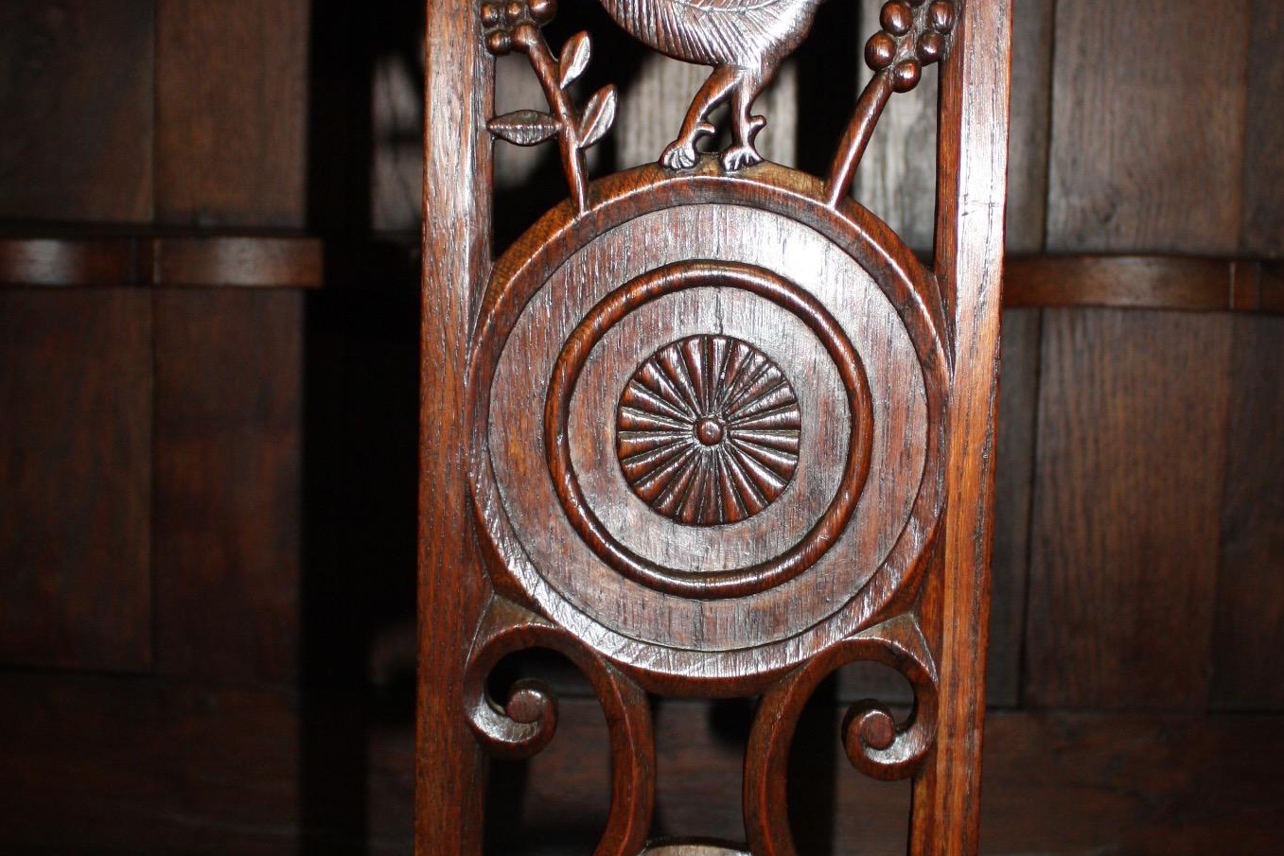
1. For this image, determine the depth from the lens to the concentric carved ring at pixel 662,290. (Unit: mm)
712mm.
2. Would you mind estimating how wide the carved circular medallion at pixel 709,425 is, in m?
0.154m.
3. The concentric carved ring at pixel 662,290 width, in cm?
10.0cm.
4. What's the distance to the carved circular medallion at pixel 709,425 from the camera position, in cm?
71.4cm.
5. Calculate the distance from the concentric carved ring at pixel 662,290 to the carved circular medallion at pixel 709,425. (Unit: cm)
4.3cm.
